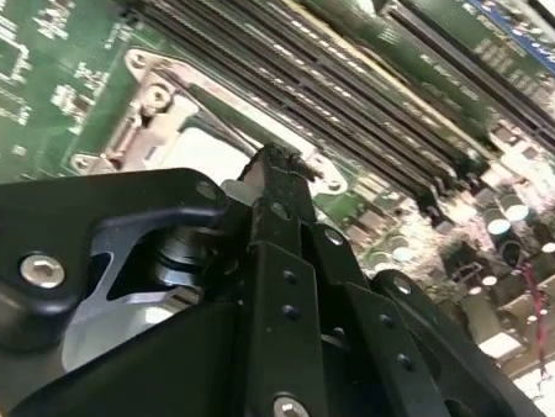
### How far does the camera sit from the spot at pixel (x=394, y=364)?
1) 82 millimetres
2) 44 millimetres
1

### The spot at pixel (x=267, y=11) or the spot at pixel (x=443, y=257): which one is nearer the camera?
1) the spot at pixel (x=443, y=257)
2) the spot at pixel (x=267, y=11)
2

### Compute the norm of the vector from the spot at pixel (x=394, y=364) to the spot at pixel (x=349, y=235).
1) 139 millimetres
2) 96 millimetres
1

